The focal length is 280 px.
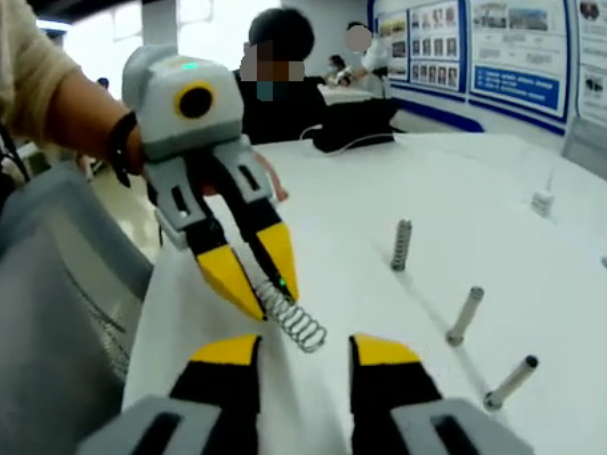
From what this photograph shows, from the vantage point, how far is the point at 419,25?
8.409ft

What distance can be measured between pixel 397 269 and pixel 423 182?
10.14 inches

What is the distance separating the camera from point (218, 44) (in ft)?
11.877

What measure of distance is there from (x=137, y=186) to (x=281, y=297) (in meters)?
3.135

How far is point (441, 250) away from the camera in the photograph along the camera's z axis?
30.3 centimetres

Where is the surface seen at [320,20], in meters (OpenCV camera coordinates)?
(0.268, -3.382, 3.669)

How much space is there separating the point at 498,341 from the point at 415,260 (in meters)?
0.133

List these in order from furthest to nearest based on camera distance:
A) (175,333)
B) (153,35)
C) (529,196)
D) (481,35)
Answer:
(153,35) → (481,35) → (529,196) → (175,333)

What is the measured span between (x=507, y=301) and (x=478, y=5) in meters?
2.922

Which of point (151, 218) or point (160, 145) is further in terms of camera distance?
point (151, 218)

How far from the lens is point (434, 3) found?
2145 millimetres

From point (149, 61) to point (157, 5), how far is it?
5089mm

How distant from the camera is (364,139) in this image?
66.6 cm

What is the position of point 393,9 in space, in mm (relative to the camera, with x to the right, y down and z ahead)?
(1295, -3085, 2949)

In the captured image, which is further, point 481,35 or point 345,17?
point 345,17

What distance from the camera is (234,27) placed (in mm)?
3515

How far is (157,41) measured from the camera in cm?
337.9

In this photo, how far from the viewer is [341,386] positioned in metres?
0.177

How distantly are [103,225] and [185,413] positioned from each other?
0.895 feet

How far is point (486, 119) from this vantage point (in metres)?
2.117

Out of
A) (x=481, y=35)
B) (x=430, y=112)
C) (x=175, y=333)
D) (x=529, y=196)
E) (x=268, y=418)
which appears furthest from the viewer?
(x=430, y=112)

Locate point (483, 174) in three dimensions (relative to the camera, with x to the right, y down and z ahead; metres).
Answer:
(0.386, -0.106, 0.501)

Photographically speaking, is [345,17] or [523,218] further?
[345,17]
